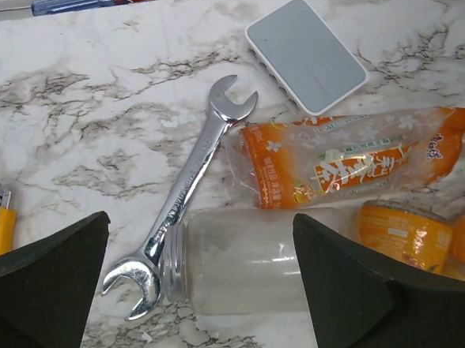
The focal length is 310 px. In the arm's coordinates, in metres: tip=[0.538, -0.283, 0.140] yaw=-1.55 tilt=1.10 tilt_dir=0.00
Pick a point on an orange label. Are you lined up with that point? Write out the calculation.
Orange label: at (414, 240)
Where the gripper would land if lowered straight down: (200, 230)
Error right in the picture ≈ 0.141 m
Error up in the picture ≈ -0.008 m
Picture right, in the arm's axes = (cos(yaw), sin(yaw)) = (cos(-1.55), sin(-1.55)) = (0.021, -1.000)
Picture up, in the arm's axes = (-sin(yaw), cos(yaw)) = (1.000, 0.021)
Move = error right · picture right + error up · picture up = 0.141 · (0.021, -1.000) + (-0.008) · (1.000, 0.021) = (-0.005, -0.141) m
New position = tip + move = (0.538, -0.283) + (-0.005, -0.141) = (0.533, -0.424) m
Length of the move = √((-0.005)² + (-0.141)²) = 0.141 m
Lined up (within 0.02 m)? 0.141 ≥ 0.02, so no
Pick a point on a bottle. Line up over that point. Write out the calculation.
Bottle: at (230, 262)
Where the gripper would land if lowered straight down: (200, 230)
Error right in the picture ≈ 0.020 m
Error up in the picture ≈ -0.021 m
Picture right, in the arm's axes = (cos(yaw), sin(yaw)) = (cos(-1.55), sin(-1.55)) = (0.021, -1.000)
Picture up, in the arm's axes = (-sin(yaw), cos(yaw)) = (1.000, 0.021)
Move = error right · picture right + error up · picture up = 0.020 · (0.021, -1.000) + (-0.021) · (1.000, 0.021) = (-0.021, -0.020) m
New position = tip + move = (0.538, -0.283) + (-0.021, -0.020) = (0.517, -0.303) m
Length of the move = √((-0.021)² + (-0.020)²) = 0.029 m
Lined up already (within 0.02 m)? 0.029 ≥ 0.02, so no
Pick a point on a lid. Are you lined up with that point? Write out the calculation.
Lid: at (172, 266)
Where the gripper would land if lowered straight down: (200, 230)
Error right in the picture ≈ -0.017 m
Error up in the picture ≈ -0.024 m
Picture right, in the arm's axes = (cos(yaw), sin(yaw)) = (cos(-1.55), sin(-1.55)) = (0.021, -1.000)
Picture up, in the arm's axes = (-sin(yaw), cos(yaw)) = (1.000, 0.021)
Move = error right · picture right + error up · picture up = -0.017 · (0.021, -1.000) + (-0.024) · (1.000, 0.021) = (-0.024, 0.016) m
New position = tip + move = (0.538, -0.283) + (-0.024, 0.016) = (0.514, -0.267) m
Length of the move = √((-0.024)² + 0.016²) = 0.029 m
Lined up (within 0.02 m)? 0.029 ≥ 0.02, so no
